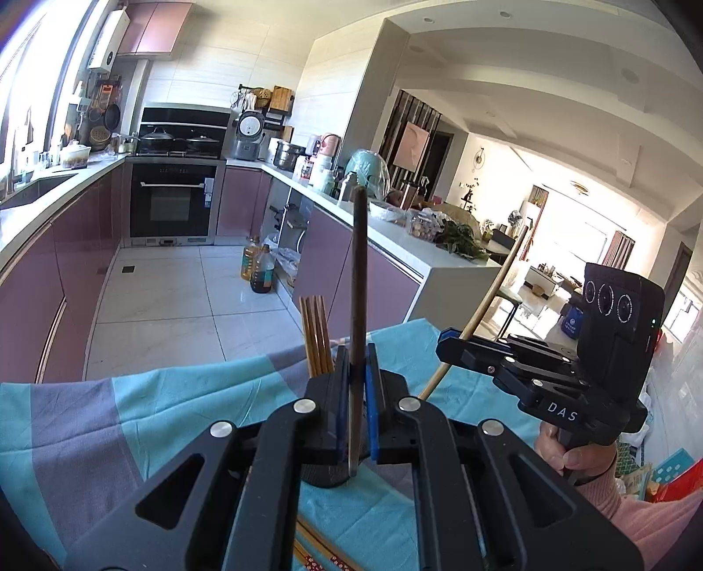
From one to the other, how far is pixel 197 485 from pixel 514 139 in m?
4.815

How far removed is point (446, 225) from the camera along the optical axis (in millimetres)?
1094

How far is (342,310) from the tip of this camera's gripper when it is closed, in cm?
109.4

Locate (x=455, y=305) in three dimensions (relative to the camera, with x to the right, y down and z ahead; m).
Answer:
(0.404, 0.084, 1.026)

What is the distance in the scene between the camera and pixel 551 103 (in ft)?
4.720

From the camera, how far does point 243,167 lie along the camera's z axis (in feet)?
6.352

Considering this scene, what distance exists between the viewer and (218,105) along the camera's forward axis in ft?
6.250

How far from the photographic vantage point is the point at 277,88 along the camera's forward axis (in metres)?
2.086

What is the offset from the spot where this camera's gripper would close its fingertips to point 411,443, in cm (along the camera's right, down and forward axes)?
(1.7, 1.1, -6.3)

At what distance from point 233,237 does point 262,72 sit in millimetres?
1698

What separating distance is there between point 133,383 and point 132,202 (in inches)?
81.19

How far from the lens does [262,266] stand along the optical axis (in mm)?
1729

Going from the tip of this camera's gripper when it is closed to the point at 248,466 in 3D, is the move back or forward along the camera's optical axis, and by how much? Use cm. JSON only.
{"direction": "back", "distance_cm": 6.8}

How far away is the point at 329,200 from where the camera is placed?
1.247 metres

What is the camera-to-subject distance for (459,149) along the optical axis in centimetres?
404.4

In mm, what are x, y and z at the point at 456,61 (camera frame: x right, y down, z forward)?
(1015, -2201, 1848)

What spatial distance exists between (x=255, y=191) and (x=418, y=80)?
2.180 metres

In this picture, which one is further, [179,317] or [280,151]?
[280,151]

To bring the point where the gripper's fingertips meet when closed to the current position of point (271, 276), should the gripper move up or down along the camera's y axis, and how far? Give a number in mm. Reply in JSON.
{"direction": "up", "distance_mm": 88}

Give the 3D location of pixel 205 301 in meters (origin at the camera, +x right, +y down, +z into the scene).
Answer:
(-0.929, 0.111, 1.512)

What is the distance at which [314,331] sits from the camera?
259 mm

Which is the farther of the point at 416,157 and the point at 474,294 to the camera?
the point at 416,157

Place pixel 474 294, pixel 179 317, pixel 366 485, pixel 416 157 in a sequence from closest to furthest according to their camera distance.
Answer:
pixel 366 485
pixel 474 294
pixel 179 317
pixel 416 157

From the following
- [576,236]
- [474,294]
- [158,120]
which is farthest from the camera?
[576,236]

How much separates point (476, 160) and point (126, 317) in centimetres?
533.1

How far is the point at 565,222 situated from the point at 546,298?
5.956 ft

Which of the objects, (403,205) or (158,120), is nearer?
(403,205)
